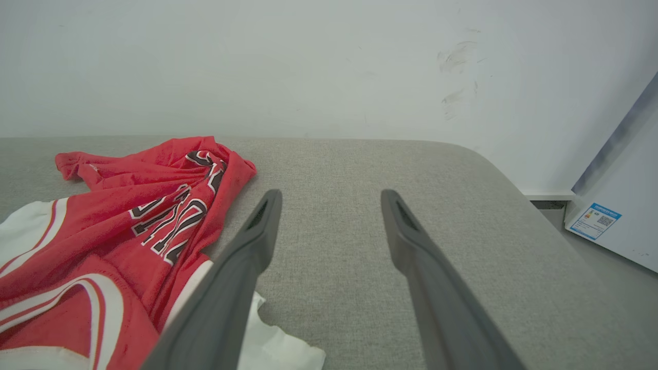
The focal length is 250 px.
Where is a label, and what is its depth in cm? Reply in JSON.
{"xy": [594, 220], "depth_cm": 67.9}
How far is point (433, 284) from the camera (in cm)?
6.7
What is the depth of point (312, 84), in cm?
55.8
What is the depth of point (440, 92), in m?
0.58
